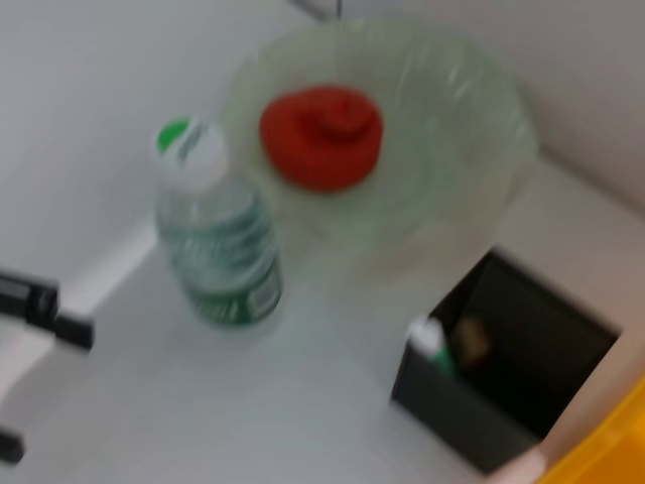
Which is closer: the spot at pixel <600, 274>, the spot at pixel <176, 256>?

The spot at pixel <176, 256>

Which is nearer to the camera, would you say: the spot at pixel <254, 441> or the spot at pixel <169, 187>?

The spot at pixel <169, 187>

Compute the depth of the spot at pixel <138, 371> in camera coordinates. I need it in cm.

Around 38.7 cm

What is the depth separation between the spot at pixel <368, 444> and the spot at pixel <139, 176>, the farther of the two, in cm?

Around 10.1 cm

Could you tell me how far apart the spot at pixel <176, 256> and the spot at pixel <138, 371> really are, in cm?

Around 11.7 cm

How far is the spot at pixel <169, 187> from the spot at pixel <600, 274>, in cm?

Around 30.5 cm

